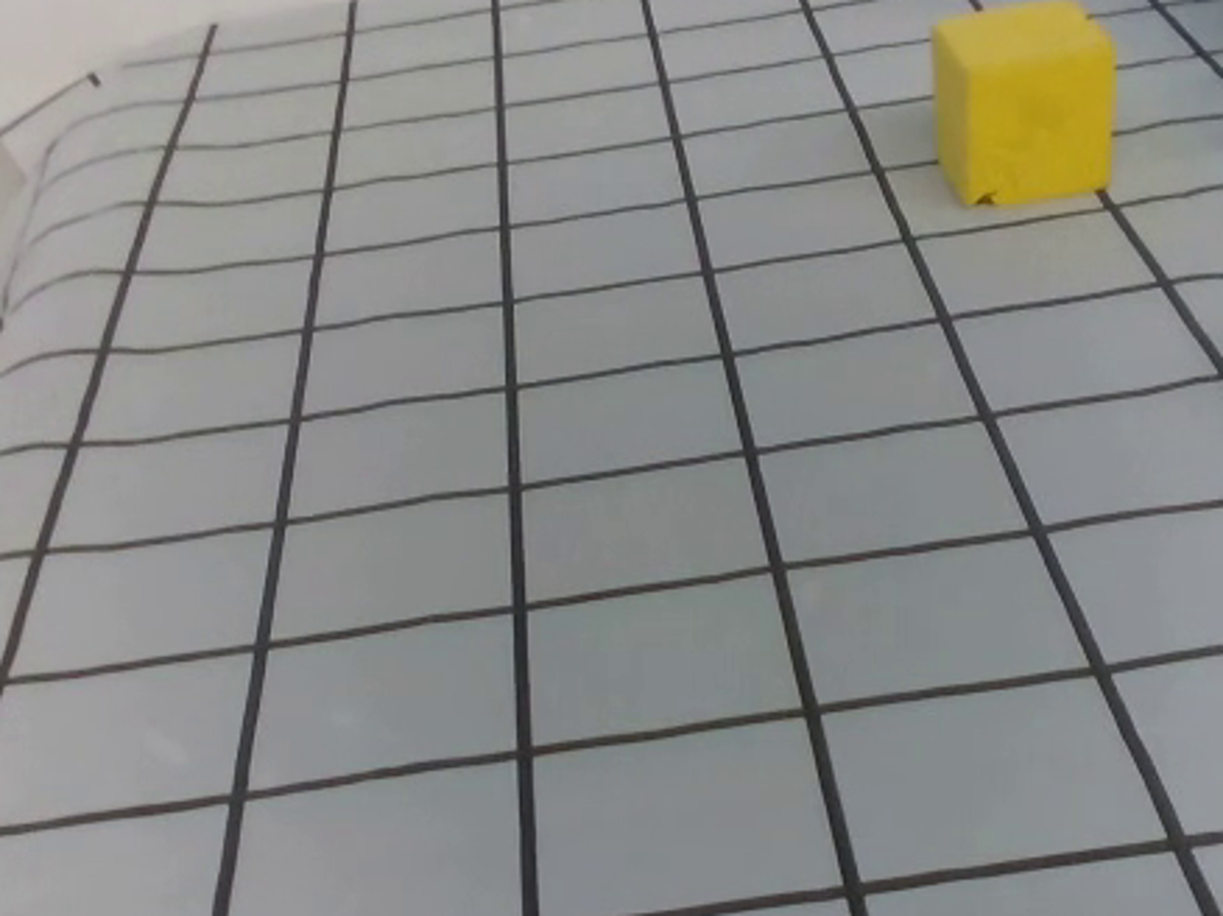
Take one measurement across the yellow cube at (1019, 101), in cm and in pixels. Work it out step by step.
True size: about 4.7 cm
Edge pixels: (936, 101), (1112, 101)
Size in pixels = 1112 - 936 = 176 px
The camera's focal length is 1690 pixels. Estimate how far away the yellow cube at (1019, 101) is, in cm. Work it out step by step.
Depth = focal length * true size / size in pixels = 1690 * 4.7 / 176 = 45.1 cm
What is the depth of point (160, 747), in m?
0.320
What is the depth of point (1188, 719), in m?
0.298
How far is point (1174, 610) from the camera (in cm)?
32.2
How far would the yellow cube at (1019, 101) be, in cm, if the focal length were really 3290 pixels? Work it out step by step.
Depth = focal length * true size / size in pixels = 3290 * 4.7 / 176 = 87.9 cm
